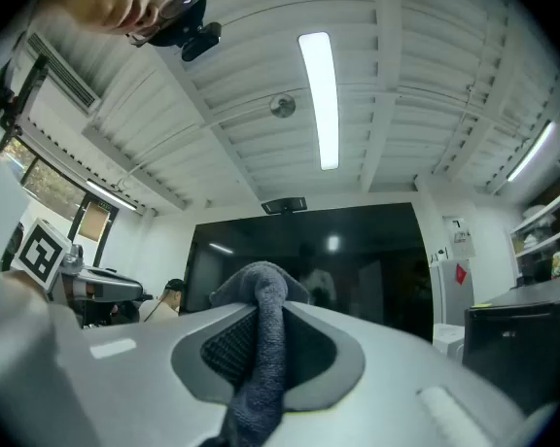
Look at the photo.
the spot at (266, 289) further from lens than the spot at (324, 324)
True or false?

True.

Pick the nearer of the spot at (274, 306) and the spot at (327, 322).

The spot at (327, 322), by the look of it.

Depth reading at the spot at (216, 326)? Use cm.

Around 6.0 centimeters.

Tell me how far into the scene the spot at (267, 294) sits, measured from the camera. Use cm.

9.5 centimeters from the camera.

